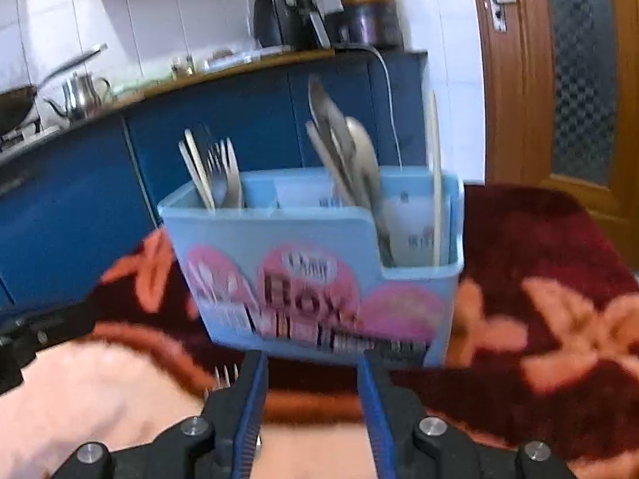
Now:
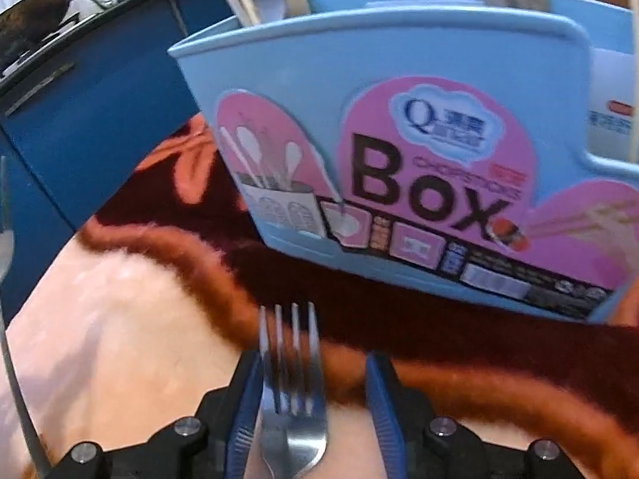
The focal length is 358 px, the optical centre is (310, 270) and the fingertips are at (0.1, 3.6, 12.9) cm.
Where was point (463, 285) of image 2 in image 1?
[335, 353]
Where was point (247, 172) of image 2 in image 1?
[204, 292]
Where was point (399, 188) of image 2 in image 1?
[290, 299]
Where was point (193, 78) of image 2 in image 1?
[174, 233]
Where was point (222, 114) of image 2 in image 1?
[191, 257]
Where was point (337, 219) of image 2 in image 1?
[257, 319]
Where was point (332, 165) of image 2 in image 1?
[253, 288]
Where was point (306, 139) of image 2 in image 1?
[239, 273]
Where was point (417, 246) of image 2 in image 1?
[304, 332]
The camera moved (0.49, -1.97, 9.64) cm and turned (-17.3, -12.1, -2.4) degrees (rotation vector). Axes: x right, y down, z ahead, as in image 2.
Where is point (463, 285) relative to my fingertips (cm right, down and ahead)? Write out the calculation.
Same point in image 1: (335, 353)
Lens distortion: too large to triangulate
Depth by eye ≈ 13.0 cm
Right of the camera ≈ 6.0 cm
Down from the camera ≈ 0.6 cm
Offset = (right, down, depth) - fingertips = (6.0, 0.6, 13.0) - (0.1, 3.6, 12.9) = (5.9, -3.0, 0.1) cm
Between the fingers? no
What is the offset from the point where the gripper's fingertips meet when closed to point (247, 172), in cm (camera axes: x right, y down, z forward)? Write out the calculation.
Same point in image 1: (204, 292)
Lens distortion: too large to triangulate
Depth by eye ≈ 14.7 cm
Right of the camera ≈ -2.7 cm
Down from the camera ≈ -4.2 cm
Offset = (right, down, depth) - fingertips = (-2.7, -4.2, 14.7) - (0.1, 3.6, 12.9) = (-2.8, -7.8, 1.8) cm
Between the fingers? no
